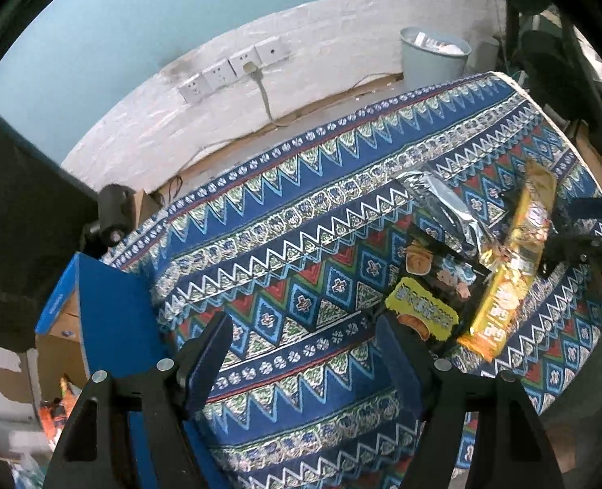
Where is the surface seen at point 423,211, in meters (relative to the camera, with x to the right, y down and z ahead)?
(0.127, -0.034, 0.233)

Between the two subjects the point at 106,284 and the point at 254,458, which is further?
the point at 106,284

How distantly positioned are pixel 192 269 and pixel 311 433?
198 millimetres

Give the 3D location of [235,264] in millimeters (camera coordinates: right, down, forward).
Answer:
(-66, 20, 242)

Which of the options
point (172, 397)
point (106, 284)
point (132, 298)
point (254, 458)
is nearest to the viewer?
point (172, 397)

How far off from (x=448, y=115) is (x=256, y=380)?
1.247 ft

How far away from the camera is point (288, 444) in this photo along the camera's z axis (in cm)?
16.4

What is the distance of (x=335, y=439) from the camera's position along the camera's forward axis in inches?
6.43

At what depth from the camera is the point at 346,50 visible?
24.83 inches

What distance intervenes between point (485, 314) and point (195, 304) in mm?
264

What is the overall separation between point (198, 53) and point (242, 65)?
14.1 cm

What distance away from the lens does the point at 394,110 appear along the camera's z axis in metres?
0.262

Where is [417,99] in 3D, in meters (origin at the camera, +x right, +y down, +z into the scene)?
(0.153, -0.192, 0.259)

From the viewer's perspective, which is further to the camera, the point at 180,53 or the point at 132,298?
the point at 180,53

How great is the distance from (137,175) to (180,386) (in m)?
0.932

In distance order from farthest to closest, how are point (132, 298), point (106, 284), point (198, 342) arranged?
point (132, 298)
point (106, 284)
point (198, 342)

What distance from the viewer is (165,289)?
0.834ft

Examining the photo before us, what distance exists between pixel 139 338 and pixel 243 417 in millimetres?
134

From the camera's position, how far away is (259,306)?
0.224 meters

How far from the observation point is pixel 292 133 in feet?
2.634

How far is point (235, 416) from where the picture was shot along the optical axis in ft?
0.584

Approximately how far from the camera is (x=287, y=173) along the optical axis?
268 mm

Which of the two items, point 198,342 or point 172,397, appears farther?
point 198,342
